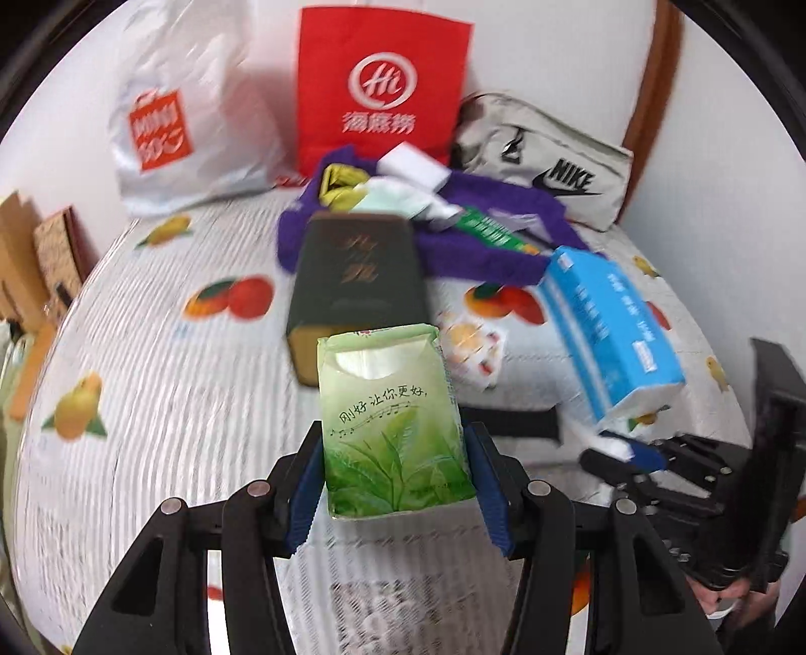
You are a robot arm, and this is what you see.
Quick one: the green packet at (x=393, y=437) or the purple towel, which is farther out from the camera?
the purple towel

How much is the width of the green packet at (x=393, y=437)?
4.8 cm

